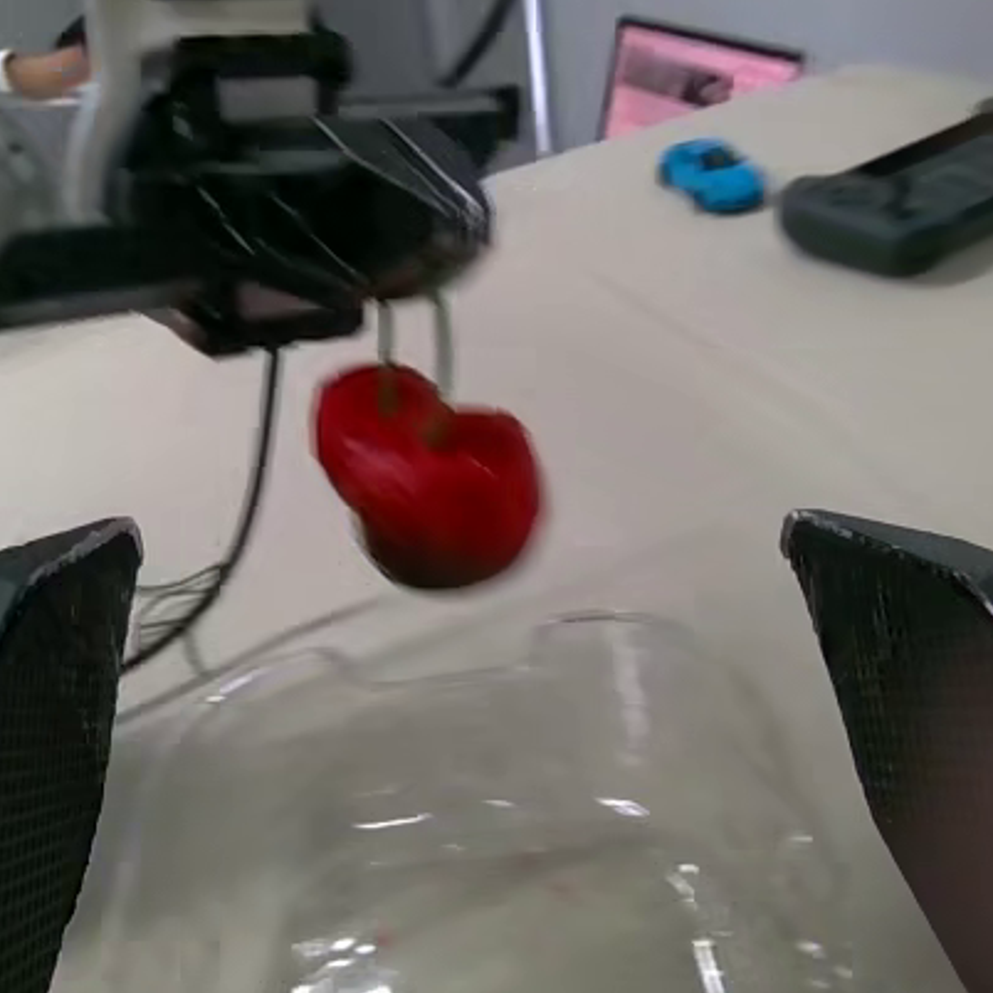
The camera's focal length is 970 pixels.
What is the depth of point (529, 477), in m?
0.138
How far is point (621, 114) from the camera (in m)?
1.089
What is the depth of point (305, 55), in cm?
18.9
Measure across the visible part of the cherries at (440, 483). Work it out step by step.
Real size: about 3.8 cm
Endpoints: (365, 366), (499, 574)
Size in the image = sqrt((499 - 365)^2 + (574 - 366)^2) = 247 px
